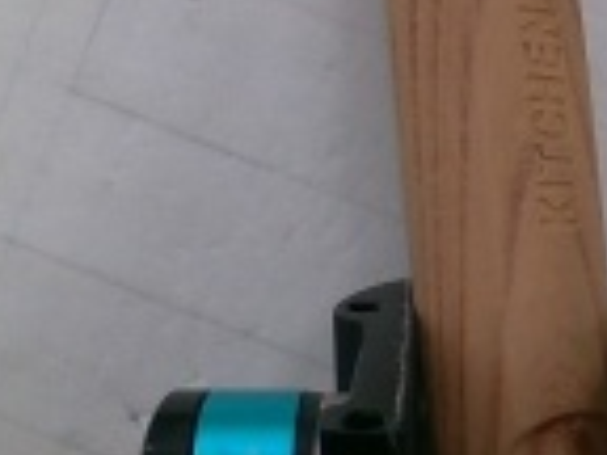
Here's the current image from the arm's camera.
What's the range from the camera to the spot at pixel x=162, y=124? 112 millimeters
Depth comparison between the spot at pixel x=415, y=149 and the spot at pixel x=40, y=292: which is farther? the spot at pixel x=40, y=292
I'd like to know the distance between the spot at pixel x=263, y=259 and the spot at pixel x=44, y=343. 27 millimeters
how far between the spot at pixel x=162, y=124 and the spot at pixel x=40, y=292 24 millimeters
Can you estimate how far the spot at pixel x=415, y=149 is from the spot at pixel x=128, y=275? 43 millimeters
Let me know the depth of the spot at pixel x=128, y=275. 110 millimeters
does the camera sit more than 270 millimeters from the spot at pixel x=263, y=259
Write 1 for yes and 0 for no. 0
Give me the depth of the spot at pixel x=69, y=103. 114 millimeters
